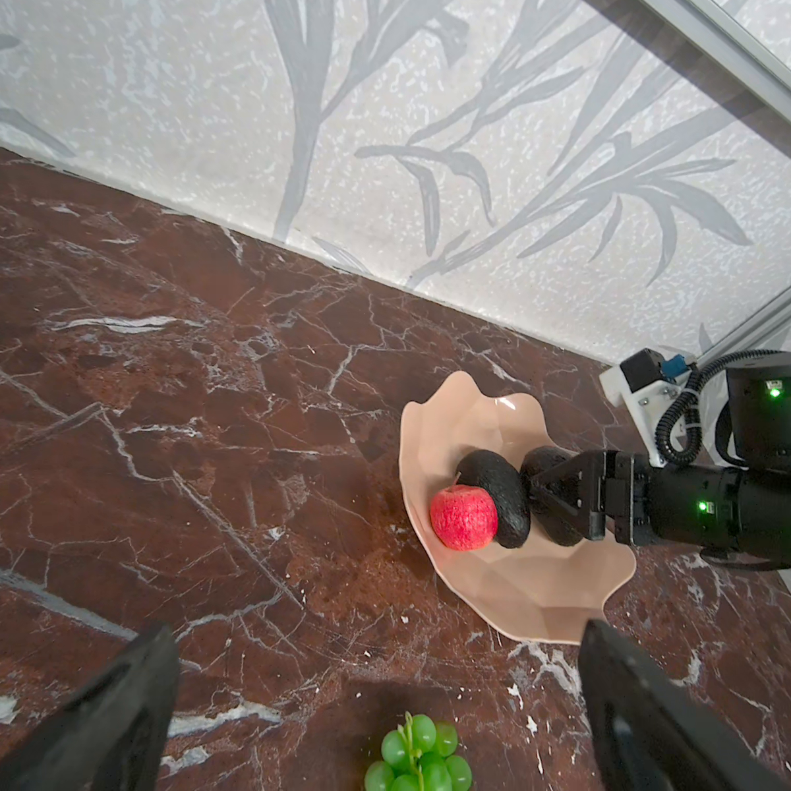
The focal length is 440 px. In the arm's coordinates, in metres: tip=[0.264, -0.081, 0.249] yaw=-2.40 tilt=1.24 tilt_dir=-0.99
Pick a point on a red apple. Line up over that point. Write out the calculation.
Red apple: pixel (465, 515)
Where the gripper would land: (197, 763)
Error right in the picture ≈ 0.168 m
Error up in the picture ≈ 0.154 m
Picture right, in the arm's axes = (cos(yaw), sin(yaw)) = (cos(-2.40), sin(-2.40)) = (-0.737, -0.675)
Picture up, in the arm's axes = (-sin(yaw), cos(yaw)) = (0.675, -0.737)
Move = error right * picture right + error up * picture up = 0.168 * (-0.737, -0.675) + 0.154 * (0.675, -0.737) = (-0.020, -0.227) m
Target = tip + move = (0.264, -0.081) + (-0.020, -0.227) = (0.244, -0.308) m
Length of the move = sqrt((-0.020)^2 + (-0.227)^2) = 0.228 m
Lined up already (within 0.02 m)? 0.228 >= 0.02, so no
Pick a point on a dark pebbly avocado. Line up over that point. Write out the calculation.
Dark pebbly avocado: pixel (482, 470)
Where the gripper would land: (197, 763)
Error right in the picture ≈ 0.200 m
Error up in the picture ≈ 0.207 m
Picture right, in the arm's axes = (cos(yaw), sin(yaw)) = (cos(-2.40), sin(-2.40)) = (-0.737, -0.675)
Picture up, in the arm's axes = (-sin(yaw), cos(yaw)) = (0.675, -0.737)
Move = error right * picture right + error up * picture up = 0.200 * (-0.737, -0.675) + 0.207 * (0.675, -0.737) = (-0.008, -0.288) m
Target = tip + move = (0.264, -0.081) + (-0.008, -0.288) = (0.256, -0.369) m
Length of the move = sqrt((-0.008)^2 + (-0.288)^2) = 0.288 m
Lined up already (within 0.02 m)? 0.288 >= 0.02, so no
